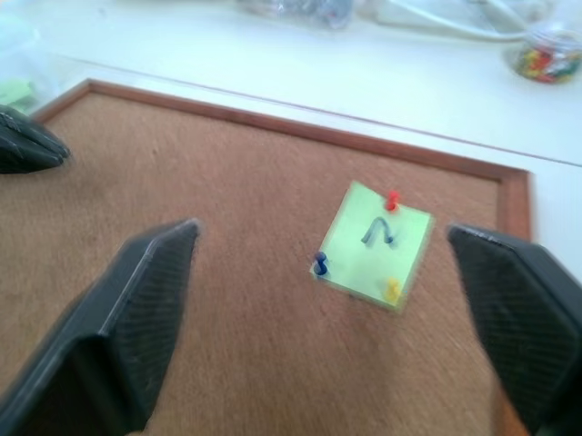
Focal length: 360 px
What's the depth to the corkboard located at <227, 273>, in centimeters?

20.4 cm

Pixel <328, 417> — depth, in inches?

6.0 in

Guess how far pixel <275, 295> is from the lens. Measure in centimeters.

19.4 cm

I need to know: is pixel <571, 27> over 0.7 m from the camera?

nope

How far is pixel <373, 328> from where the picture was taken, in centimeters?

17.9 cm

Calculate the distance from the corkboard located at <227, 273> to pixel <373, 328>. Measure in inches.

3.3 in

